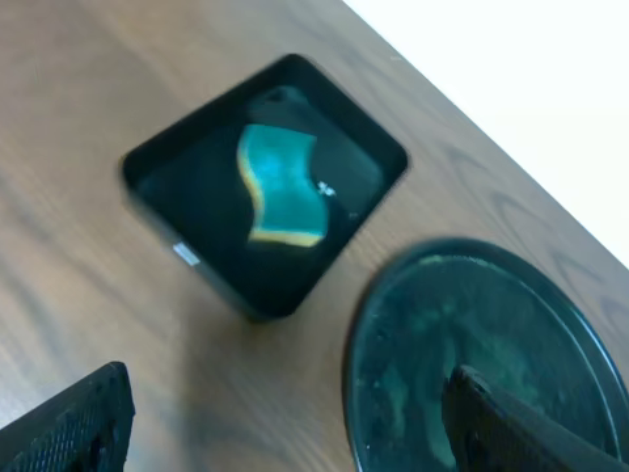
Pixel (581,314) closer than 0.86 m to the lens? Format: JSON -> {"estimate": true}
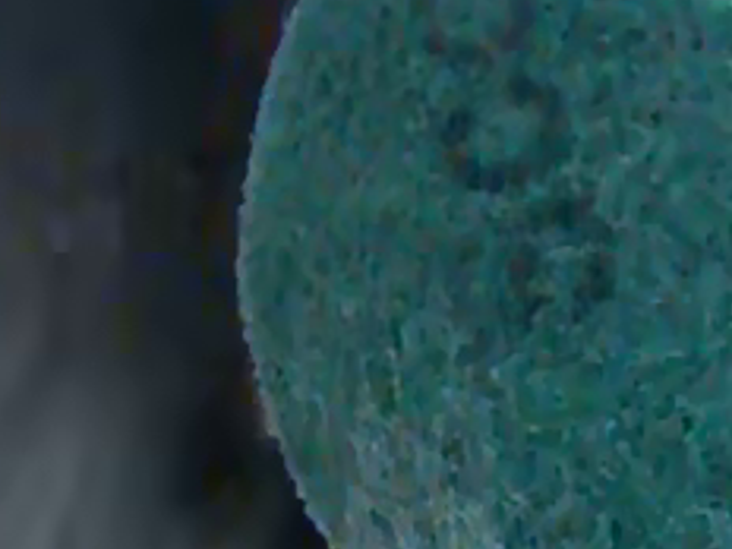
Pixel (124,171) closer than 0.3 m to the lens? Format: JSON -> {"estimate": true}
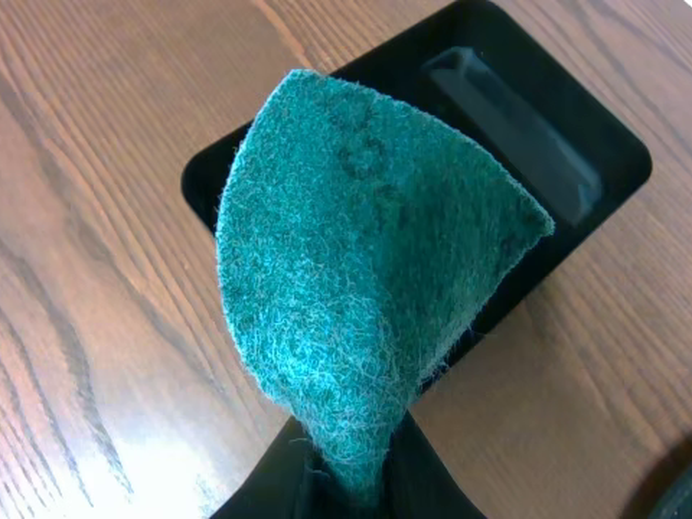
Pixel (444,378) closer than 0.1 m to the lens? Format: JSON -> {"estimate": false}
